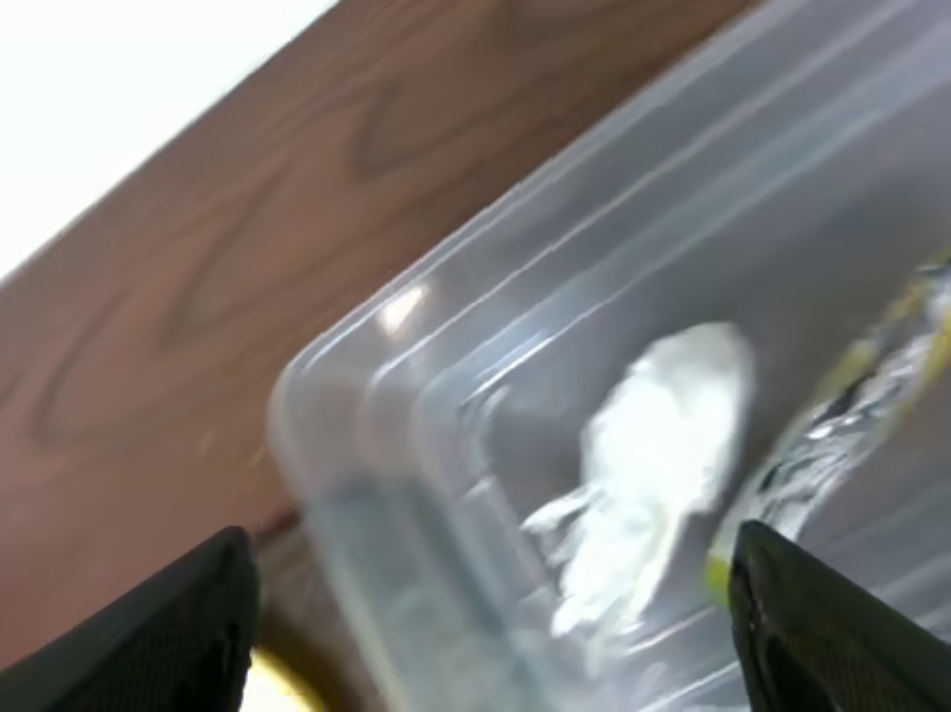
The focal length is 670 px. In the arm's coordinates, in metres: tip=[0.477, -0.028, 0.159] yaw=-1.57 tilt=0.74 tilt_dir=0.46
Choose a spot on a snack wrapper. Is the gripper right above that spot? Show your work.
Snack wrapper: pixel (896, 365)
Where the gripper would land: (633, 532)
Offset right in the picture ≈ 0.080 m
Offset up in the picture ≈ 0.051 m
Picture right, in the arm's axes = (cos(yaw), sin(yaw)) = (cos(-1.57), sin(-1.57)) = (0.001, -1.000)
Picture up, in the arm's axes = (-sin(yaw), cos(yaw)) = (1.000, 0.001)
Move = offset right × picture right + offset up × picture up = 0.080 × (0.001, -1.000) + 0.051 × (1.000, 0.001) = (0.051, -0.080) m
New position = tip + move = (0.477, -0.028) + (0.051, -0.080) = (0.528, -0.108) m
Length of the move = √(0.051² + (-0.080)²) = 0.095 m
Lined up (within 0.02 m)? 0.095 ≥ 0.02, so no
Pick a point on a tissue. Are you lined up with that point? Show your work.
Tissue: pixel (653, 477)
Where the gripper would land: (633, 532)
Offset right in the picture ≈ 0.007 m
Offset up in the picture ≈ 0.018 m
Picture right, in the arm's axes = (cos(yaw), sin(yaw)) = (cos(-1.57), sin(-1.57)) = (0.001, -1.000)
Picture up, in the arm's axes = (-sin(yaw), cos(yaw)) = (1.000, 0.001)
Move = offset right × picture right + offset up × picture up = 0.007 × (0.001, -1.000) + 0.018 × (1.000, 0.001) = (0.018, -0.007) m
New position = tip + move = (0.477, -0.028) + (0.018, -0.007) = (0.495, -0.035) m
Length of the move = √(0.018² + (-0.007)²) = 0.019 m
Lined up (within 0.02 m)? 0.019 < 0.02, so yes
